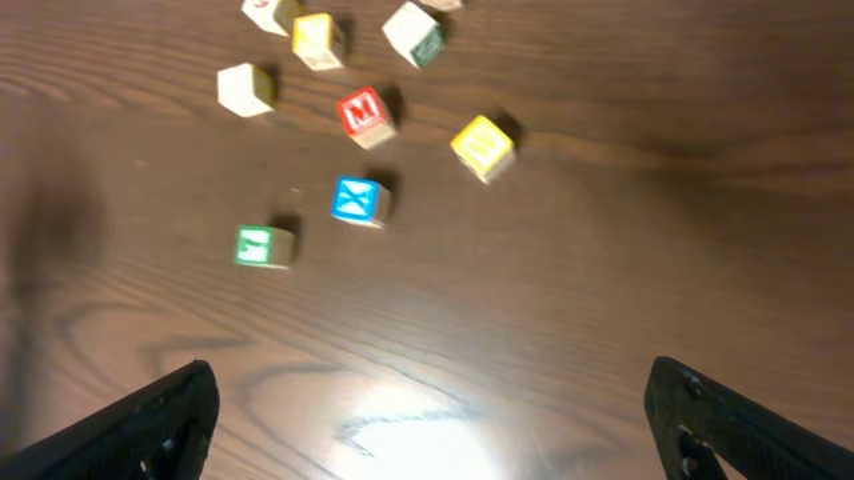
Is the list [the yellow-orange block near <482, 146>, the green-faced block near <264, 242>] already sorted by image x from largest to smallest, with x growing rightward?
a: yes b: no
a
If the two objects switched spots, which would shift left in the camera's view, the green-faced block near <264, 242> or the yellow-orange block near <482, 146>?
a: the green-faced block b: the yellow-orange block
b
